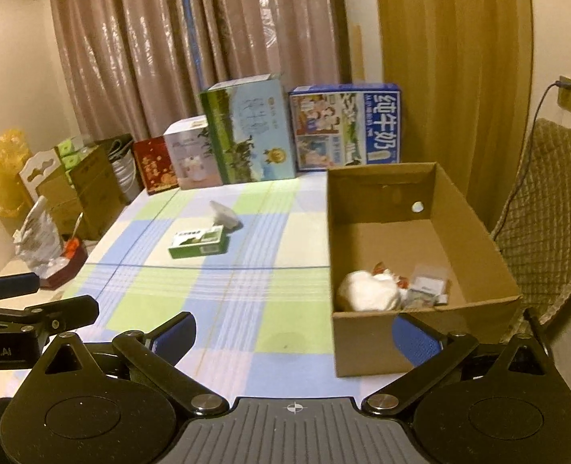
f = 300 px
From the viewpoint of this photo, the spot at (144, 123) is 162.2 cm away.
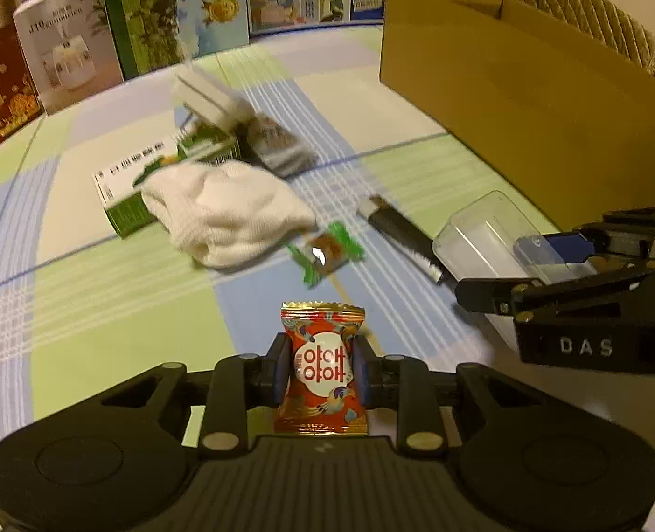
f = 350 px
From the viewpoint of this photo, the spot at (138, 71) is 39.2 cm away.
